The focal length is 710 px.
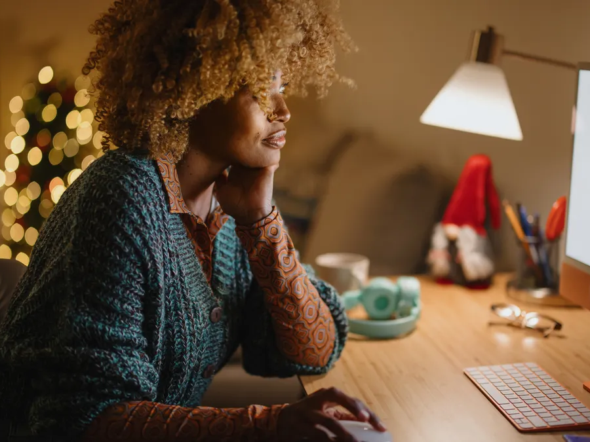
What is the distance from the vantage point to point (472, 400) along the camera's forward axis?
1156mm

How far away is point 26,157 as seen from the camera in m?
2.56

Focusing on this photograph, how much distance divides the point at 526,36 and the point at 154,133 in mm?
1287

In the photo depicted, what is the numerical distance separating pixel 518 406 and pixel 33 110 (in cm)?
199

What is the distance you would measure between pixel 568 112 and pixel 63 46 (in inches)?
64.0

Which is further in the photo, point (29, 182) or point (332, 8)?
point (29, 182)

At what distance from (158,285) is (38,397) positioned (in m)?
0.22

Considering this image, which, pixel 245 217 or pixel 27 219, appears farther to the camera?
pixel 27 219

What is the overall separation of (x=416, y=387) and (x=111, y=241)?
0.58m

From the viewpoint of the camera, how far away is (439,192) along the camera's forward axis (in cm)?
205

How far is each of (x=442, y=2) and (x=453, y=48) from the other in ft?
0.42

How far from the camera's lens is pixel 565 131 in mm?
2012

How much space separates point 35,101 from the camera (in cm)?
247

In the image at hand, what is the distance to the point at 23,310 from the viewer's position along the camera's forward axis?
1.03 metres

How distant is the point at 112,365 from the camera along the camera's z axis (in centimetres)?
95

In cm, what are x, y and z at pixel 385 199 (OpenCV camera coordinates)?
(26, -6, 204)

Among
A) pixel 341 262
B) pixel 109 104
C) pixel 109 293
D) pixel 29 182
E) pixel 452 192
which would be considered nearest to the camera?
pixel 109 293

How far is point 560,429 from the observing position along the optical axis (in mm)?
1049

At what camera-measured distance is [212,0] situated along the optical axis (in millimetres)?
1056

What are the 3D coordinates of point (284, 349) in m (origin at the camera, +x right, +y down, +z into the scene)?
(-0.02, 0.24, 1.30)

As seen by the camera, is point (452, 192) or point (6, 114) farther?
point (6, 114)

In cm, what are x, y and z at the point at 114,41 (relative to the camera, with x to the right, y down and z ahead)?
(-29, -29, 115)

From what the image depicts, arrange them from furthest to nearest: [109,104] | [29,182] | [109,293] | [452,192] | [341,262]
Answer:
[29,182], [452,192], [341,262], [109,104], [109,293]
